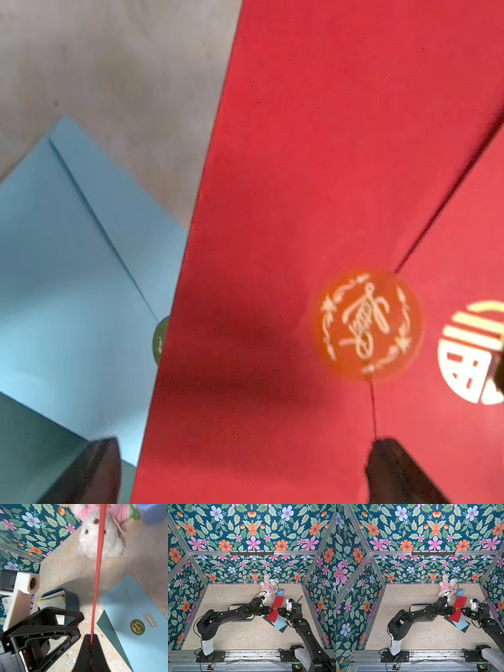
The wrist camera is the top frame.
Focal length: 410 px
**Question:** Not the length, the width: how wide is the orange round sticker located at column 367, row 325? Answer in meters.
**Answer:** About 0.029 m.

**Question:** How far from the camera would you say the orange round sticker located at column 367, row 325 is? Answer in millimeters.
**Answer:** About 115 mm.

